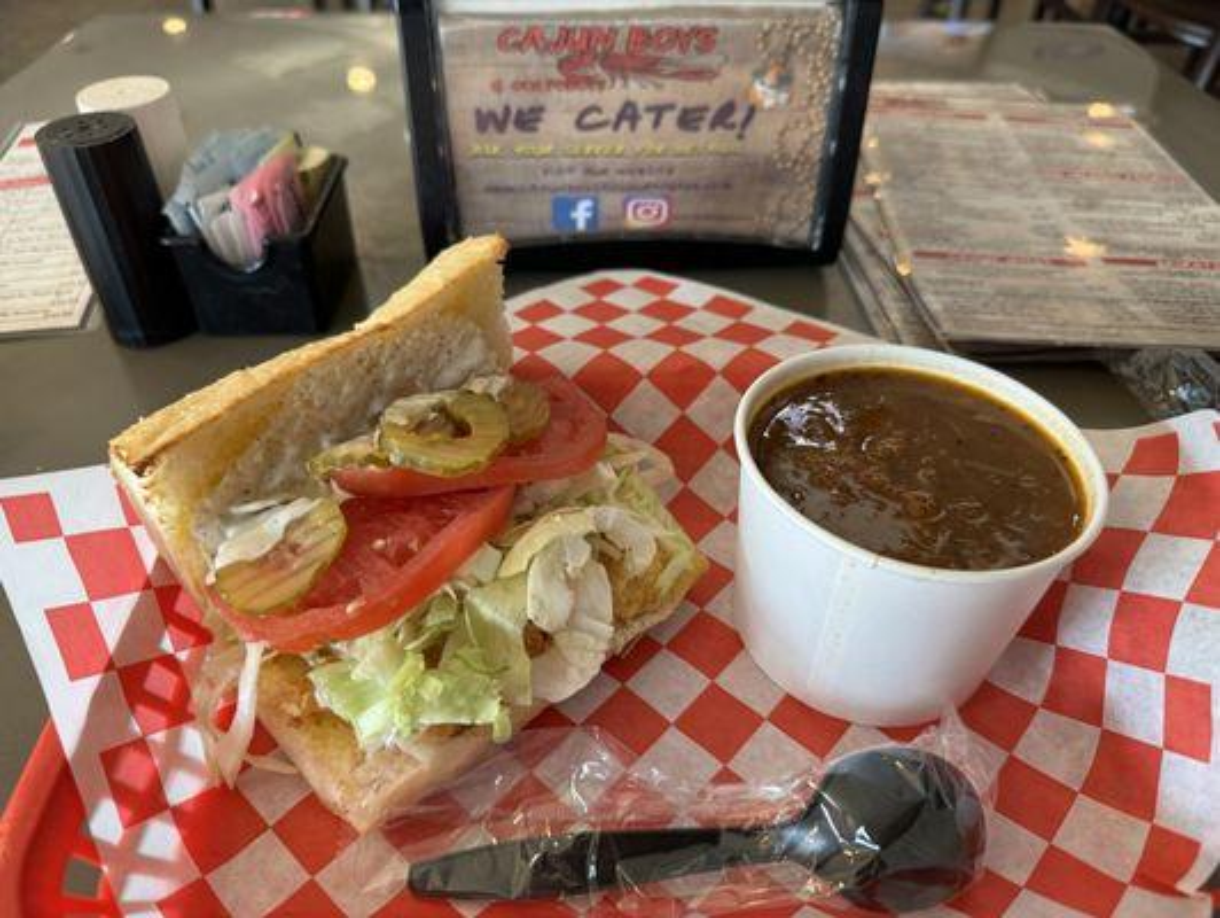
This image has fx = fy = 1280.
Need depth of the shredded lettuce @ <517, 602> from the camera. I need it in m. Around 0.340m.
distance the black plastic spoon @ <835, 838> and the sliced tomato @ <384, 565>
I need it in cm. It comes to 13.3cm.
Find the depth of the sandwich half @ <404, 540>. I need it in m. The depth is 0.340m.
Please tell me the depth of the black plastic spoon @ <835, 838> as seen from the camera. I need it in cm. Approximately 31.0cm.
